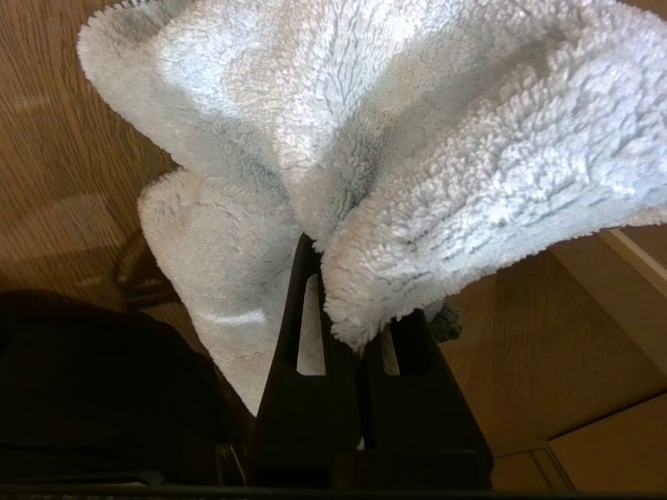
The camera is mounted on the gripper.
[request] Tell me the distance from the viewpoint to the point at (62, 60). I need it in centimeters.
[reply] 34.2 cm.
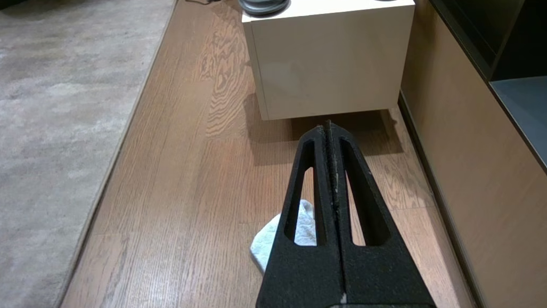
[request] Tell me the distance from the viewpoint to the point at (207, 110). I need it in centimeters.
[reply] 117.5 cm.
